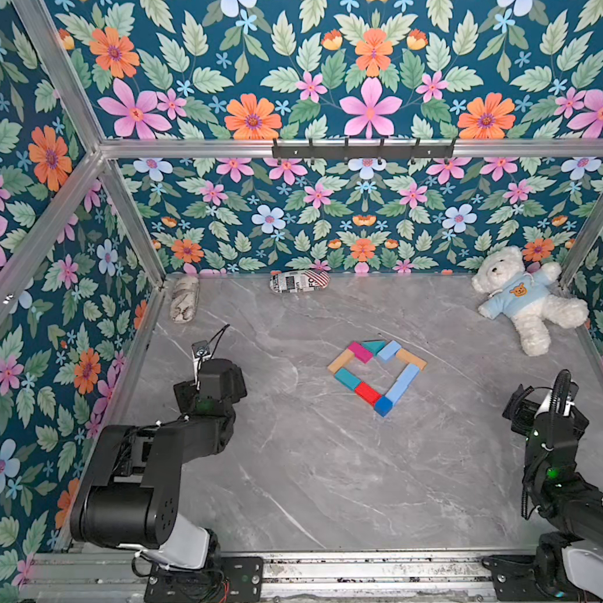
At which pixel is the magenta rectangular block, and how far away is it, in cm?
(361, 353), 105.0 cm
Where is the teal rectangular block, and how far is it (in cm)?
(344, 375), 101.7 cm
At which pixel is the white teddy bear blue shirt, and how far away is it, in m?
(518, 291), 1.071 m
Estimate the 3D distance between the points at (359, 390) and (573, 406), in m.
0.436
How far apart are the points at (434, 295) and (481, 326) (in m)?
0.153
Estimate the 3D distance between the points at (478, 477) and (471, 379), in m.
0.231
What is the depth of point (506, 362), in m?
1.053
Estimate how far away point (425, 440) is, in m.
0.920
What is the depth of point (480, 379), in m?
1.011
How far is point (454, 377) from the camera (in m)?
1.024
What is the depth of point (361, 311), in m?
1.152
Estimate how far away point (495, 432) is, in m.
0.927
